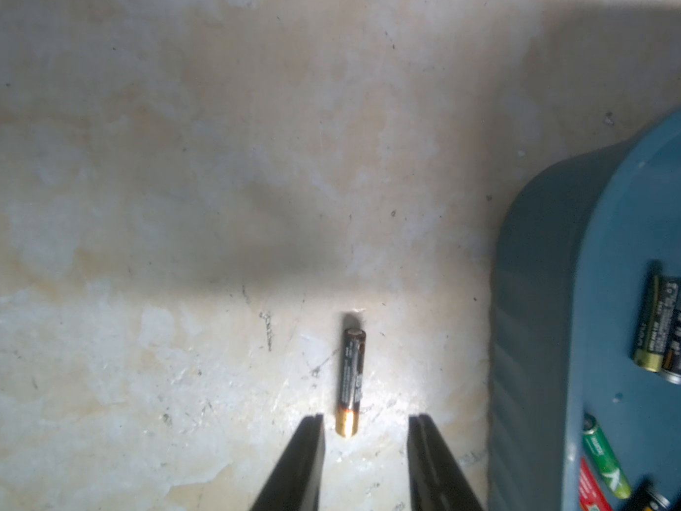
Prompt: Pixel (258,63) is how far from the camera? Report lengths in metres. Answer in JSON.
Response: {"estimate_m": 0.132}

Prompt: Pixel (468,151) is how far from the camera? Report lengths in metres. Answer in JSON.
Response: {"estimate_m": 0.138}

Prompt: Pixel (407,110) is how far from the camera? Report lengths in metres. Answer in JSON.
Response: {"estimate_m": 0.135}

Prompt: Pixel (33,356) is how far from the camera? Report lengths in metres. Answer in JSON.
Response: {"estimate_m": 0.145}

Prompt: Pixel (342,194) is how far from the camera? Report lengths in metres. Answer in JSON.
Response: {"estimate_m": 0.139}

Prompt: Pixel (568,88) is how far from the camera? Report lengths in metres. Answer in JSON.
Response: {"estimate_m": 0.136}

